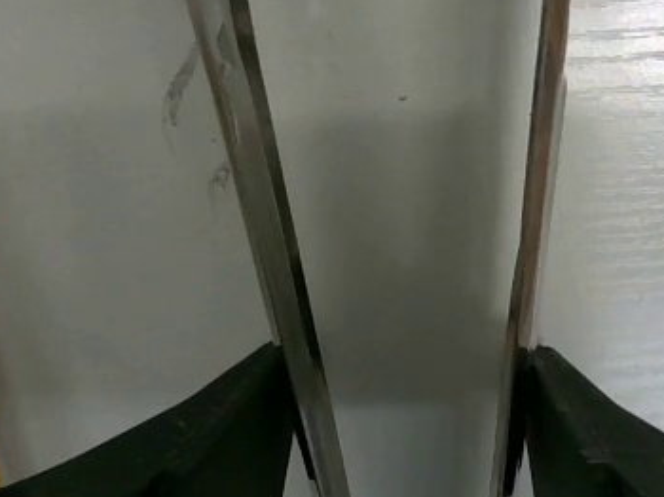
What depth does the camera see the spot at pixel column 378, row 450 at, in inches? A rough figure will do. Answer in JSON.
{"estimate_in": 6}
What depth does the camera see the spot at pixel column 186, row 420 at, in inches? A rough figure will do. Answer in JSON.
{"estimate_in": 4}
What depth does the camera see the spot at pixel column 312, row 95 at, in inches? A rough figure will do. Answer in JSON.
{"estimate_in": 5}
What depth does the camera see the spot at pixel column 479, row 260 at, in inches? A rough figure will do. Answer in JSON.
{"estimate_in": 6}
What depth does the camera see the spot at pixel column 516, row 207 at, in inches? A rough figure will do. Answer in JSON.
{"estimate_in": 5}
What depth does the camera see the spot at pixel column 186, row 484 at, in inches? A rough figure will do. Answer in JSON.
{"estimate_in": 4}
